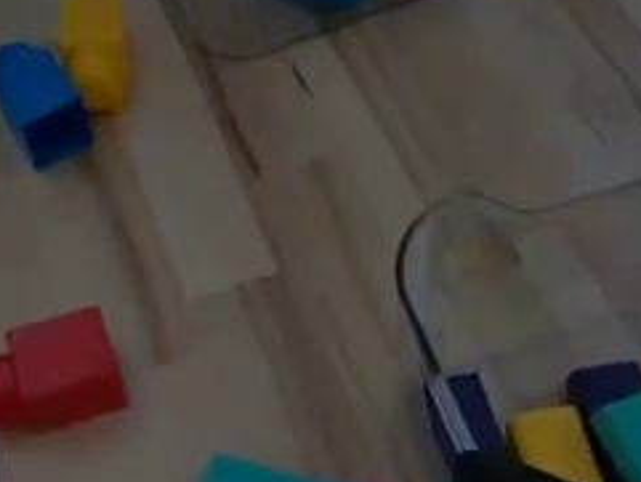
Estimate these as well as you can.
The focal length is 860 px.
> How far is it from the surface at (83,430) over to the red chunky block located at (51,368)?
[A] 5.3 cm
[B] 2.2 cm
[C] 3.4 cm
C
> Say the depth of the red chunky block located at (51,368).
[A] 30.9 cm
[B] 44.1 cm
A
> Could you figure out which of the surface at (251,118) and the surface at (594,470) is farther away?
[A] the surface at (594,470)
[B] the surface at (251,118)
B
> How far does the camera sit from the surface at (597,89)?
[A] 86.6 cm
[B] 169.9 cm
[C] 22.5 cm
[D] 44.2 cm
D
